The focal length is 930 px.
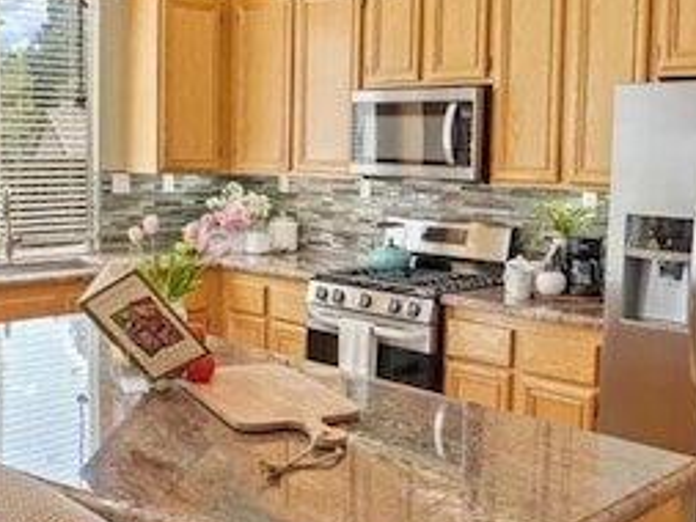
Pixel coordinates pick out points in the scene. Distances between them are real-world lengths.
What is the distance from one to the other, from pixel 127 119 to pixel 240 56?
0.72 meters

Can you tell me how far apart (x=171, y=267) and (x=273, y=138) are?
2717 mm

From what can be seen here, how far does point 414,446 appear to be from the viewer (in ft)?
5.86

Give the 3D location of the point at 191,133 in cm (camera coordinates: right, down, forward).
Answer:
(-86, -70, 505)

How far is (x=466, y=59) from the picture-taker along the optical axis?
4.08 metres

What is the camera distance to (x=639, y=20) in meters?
3.56

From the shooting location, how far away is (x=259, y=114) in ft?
16.6

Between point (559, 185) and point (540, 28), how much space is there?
651mm

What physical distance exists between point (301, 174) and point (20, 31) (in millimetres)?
1629

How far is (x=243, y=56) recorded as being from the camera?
511cm

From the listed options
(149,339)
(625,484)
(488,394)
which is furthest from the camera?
(488,394)

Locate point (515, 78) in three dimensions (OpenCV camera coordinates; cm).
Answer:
(70, -78, 394)

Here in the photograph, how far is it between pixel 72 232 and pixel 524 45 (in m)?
2.63

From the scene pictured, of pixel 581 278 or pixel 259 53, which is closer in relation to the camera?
pixel 581 278

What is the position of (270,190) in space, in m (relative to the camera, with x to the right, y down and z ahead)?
(-0.46, -0.42, 5.50)

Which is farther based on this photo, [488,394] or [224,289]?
[224,289]

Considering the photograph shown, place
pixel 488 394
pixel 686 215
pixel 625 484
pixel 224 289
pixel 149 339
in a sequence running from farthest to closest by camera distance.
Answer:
pixel 224 289 > pixel 488 394 > pixel 686 215 > pixel 149 339 > pixel 625 484

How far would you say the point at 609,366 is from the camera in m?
3.30

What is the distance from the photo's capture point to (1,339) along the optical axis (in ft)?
8.91

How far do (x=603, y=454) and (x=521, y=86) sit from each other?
2422 millimetres

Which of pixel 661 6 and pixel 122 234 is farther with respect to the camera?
pixel 122 234

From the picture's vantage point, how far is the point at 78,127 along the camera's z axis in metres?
5.00

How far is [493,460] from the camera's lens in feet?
5.65
